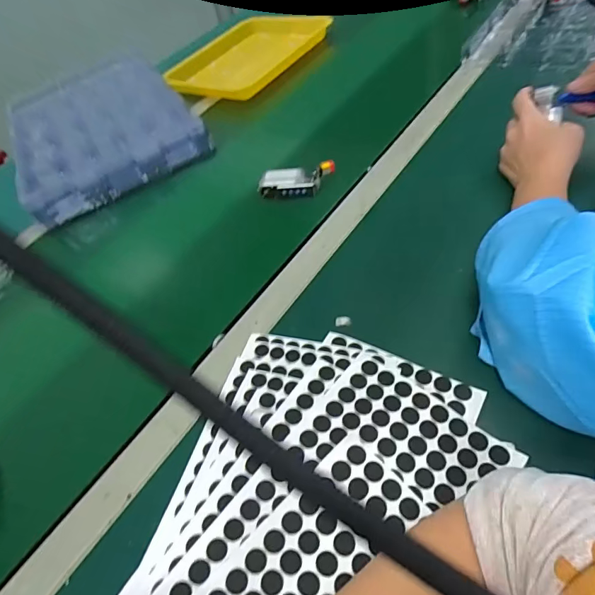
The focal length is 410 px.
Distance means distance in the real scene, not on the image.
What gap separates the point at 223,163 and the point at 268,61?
30.4 centimetres

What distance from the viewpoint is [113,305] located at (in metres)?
0.833

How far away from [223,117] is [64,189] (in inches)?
12.83

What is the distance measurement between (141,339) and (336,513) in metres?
0.746

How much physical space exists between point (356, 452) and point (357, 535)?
0.184 ft

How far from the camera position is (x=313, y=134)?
2.449ft

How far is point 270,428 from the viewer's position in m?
0.341

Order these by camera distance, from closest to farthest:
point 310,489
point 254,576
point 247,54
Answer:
point 254,576 → point 310,489 → point 247,54

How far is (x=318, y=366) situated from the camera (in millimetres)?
380

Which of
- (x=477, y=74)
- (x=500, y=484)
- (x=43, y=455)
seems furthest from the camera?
(x=477, y=74)

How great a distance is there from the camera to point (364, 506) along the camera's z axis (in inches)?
11.58

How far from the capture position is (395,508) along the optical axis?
0.969 ft

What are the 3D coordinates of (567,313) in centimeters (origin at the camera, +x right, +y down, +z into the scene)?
(16.6, 1.0, 25.5)

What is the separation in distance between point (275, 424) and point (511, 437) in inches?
7.40

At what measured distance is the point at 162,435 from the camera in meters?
0.382

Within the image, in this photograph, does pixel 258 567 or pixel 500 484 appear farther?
pixel 258 567

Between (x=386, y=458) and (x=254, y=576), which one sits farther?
(x=386, y=458)

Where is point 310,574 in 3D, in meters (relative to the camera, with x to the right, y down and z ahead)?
(0.009, 0.183, 0.271)

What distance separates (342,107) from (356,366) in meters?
0.563

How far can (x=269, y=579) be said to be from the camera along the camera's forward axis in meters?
0.271

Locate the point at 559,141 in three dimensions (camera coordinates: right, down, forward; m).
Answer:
(0.280, -0.166, 0.444)

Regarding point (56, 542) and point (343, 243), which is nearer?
point (56, 542)

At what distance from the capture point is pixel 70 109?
85.5 cm
